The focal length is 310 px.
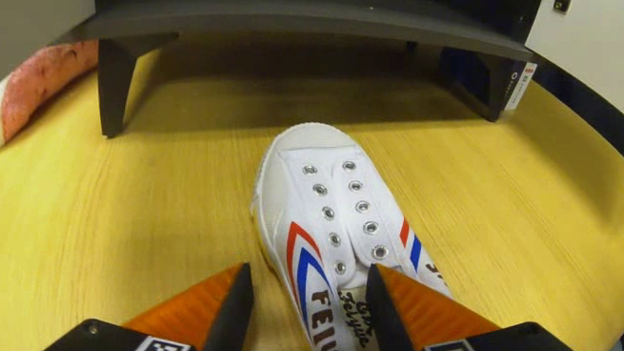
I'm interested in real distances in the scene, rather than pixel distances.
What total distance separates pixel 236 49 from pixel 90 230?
355mm

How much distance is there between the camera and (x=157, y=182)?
21.7 centimetres

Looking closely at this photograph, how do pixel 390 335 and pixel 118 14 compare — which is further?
pixel 118 14

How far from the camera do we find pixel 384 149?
28.5 centimetres

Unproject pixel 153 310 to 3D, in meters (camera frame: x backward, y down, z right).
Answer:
(-0.099, 0.063, -0.062)

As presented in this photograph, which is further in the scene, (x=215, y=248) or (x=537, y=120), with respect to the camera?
(x=537, y=120)

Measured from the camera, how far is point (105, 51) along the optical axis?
18.2 centimetres

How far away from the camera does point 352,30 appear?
205 mm

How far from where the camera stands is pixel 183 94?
1.000ft

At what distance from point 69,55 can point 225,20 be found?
25.4 centimetres

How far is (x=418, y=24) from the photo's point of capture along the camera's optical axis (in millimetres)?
222

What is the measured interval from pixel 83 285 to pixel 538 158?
0.481m

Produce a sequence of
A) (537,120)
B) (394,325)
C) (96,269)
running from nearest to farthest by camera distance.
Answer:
(394,325), (96,269), (537,120)

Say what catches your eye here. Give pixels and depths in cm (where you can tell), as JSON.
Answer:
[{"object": "white canvas shoe", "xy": [331, 254]}, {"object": "shoe cabinet", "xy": [312, 1], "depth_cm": 22.8}]

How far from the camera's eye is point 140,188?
0.210 meters

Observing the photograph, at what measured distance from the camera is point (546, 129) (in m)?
0.376

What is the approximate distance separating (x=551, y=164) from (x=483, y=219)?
188 mm

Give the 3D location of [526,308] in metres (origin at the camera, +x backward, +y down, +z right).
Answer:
(-0.171, 0.124, 0.164)
